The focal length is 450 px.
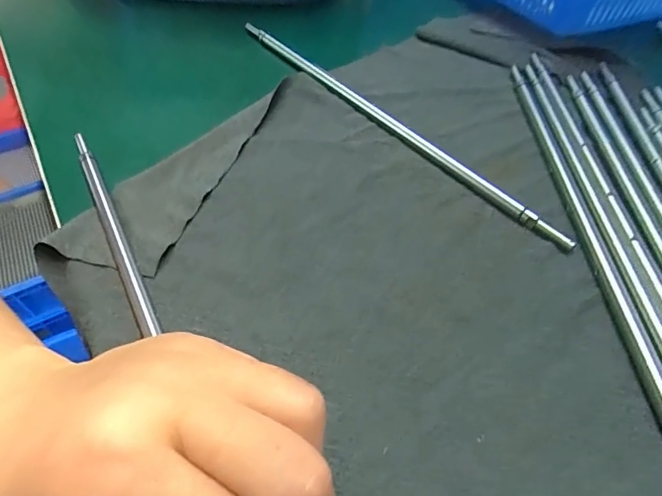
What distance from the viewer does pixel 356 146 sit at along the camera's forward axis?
260mm

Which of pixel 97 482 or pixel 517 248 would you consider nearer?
pixel 97 482

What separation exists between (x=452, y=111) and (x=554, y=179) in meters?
0.081

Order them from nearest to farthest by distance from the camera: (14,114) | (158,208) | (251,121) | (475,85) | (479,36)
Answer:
(158,208) → (251,121) → (475,85) → (479,36) → (14,114)

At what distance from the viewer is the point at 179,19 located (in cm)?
37.4

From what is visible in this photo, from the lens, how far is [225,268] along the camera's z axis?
0.203m

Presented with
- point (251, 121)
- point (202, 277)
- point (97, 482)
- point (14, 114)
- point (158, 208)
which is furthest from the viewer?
point (14, 114)

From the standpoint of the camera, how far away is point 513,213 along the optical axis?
0.218 metres

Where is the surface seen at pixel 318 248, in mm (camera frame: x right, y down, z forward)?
(-6, 0, 209)

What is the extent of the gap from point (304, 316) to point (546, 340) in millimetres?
96

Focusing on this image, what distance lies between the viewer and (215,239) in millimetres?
209

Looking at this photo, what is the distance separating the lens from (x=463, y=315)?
7.17 inches

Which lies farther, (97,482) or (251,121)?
(251,121)

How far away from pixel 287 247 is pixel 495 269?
9.5 centimetres

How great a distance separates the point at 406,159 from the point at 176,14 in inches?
10.31

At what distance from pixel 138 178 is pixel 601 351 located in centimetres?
22.7

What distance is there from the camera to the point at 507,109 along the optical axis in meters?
0.282

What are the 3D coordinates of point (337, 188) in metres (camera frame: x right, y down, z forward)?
(0.004, -0.032, 0.237)

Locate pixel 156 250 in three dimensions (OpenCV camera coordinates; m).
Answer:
(-0.079, 0.001, 0.202)

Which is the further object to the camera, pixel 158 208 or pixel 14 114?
pixel 14 114

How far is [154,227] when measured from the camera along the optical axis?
0.692ft

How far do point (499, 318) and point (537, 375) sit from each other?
26 millimetres

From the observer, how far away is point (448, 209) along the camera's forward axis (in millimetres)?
226
